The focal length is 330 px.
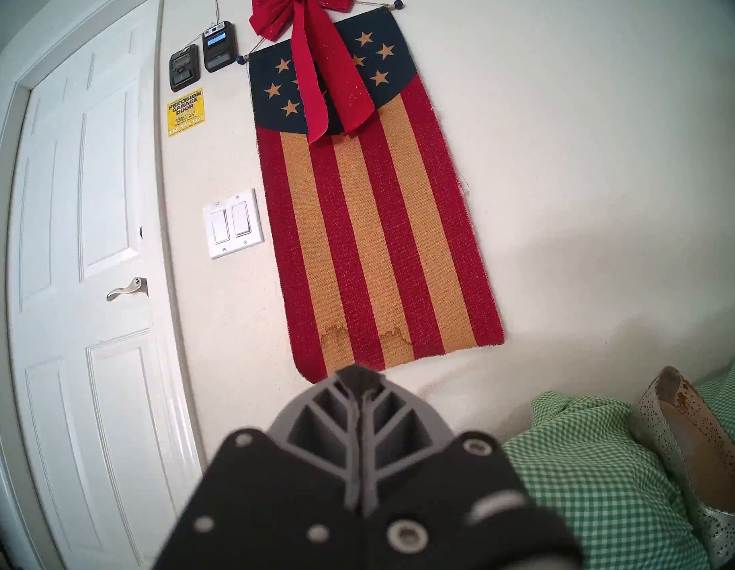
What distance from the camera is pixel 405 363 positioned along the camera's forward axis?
0.52 meters

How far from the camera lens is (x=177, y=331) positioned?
611 millimetres

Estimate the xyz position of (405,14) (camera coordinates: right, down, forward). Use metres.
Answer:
(0.083, -0.572, 0.626)

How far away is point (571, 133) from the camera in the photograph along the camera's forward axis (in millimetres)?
535

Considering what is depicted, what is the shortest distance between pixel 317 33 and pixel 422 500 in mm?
807

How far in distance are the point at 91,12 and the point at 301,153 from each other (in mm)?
1140

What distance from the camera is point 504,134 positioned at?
1.824ft

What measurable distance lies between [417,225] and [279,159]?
0.973 ft

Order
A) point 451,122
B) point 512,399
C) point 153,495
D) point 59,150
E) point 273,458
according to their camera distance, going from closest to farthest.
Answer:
point 273,458, point 512,399, point 451,122, point 153,495, point 59,150

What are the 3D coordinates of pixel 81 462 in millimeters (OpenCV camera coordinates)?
(-789, 489, 725)

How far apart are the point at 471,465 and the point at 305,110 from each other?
66.1 centimetres

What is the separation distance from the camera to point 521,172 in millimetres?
542

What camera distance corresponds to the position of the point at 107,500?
69.2 cm

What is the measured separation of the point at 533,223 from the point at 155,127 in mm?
828

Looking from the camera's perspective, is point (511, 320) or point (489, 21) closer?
point (511, 320)

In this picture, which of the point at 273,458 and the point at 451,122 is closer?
the point at 273,458

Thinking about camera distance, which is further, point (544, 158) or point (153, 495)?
point (153, 495)

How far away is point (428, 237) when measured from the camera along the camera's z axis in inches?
21.61

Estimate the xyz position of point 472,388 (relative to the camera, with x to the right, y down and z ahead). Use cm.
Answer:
(16.7, 16.4, 51.1)

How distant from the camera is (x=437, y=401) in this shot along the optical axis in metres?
0.52

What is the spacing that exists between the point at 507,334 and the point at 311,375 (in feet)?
1.05

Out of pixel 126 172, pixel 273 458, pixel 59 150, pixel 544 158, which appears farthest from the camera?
pixel 59 150

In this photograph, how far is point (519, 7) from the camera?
585mm
